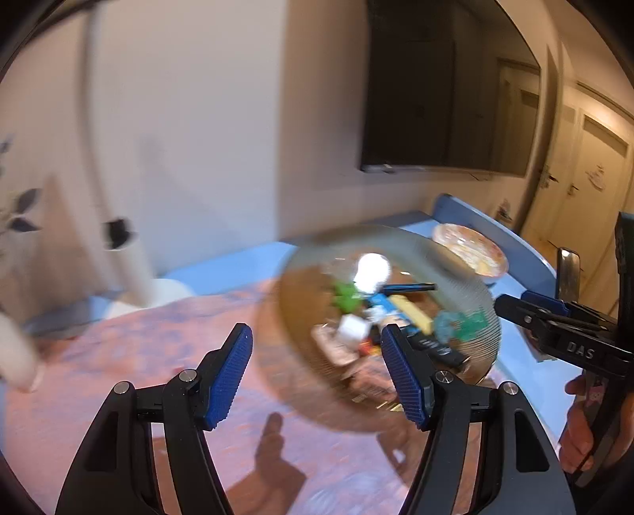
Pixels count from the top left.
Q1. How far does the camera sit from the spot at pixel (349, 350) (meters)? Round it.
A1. 0.25 m

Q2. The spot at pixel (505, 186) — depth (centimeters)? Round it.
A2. 87 cm

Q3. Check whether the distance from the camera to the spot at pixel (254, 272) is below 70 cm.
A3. Yes

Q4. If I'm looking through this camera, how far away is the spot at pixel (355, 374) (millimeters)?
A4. 201 mm

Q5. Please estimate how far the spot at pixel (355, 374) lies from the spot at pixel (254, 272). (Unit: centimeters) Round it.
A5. 24 cm

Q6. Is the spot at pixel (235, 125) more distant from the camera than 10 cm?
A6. Yes

